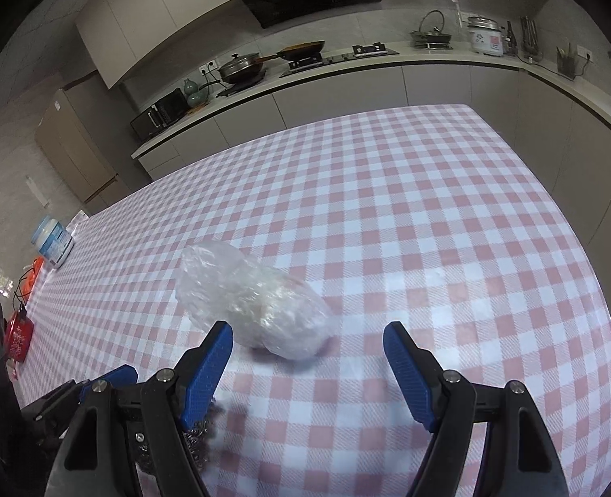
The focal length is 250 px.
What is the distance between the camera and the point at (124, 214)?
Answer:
It's 18.0 inches away.
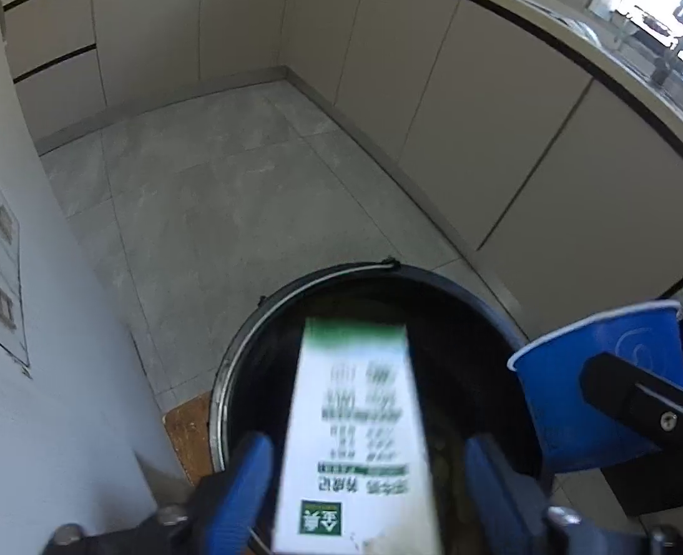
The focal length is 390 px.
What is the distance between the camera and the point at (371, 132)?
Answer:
It's 53.9 inches away.
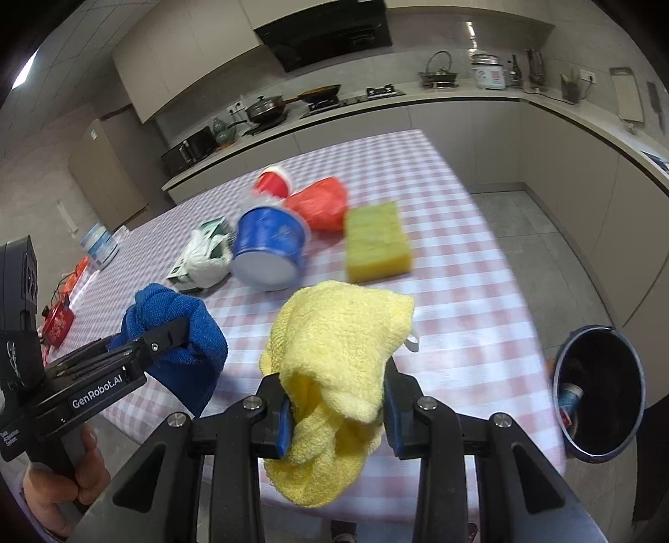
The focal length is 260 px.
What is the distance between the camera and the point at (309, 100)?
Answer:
It's 57.5 inches away.
